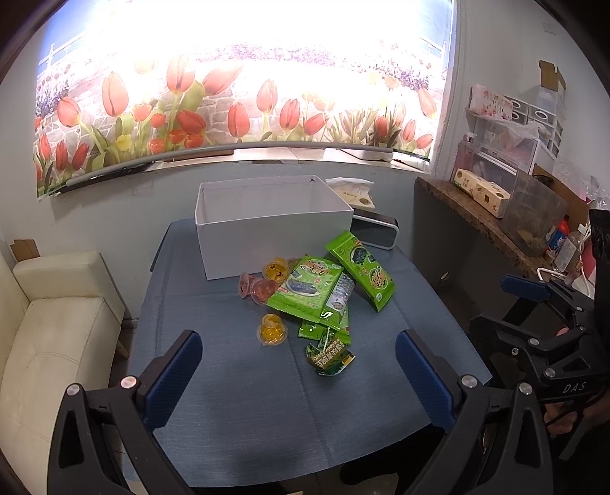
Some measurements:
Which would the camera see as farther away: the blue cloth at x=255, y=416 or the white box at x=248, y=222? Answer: It would be the white box.
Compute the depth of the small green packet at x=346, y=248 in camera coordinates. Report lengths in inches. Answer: About 16.3 in from the camera.
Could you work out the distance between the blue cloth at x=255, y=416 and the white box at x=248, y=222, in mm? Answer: Close to 288 mm.
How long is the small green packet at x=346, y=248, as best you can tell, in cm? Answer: Somewhere around 15.0 cm.
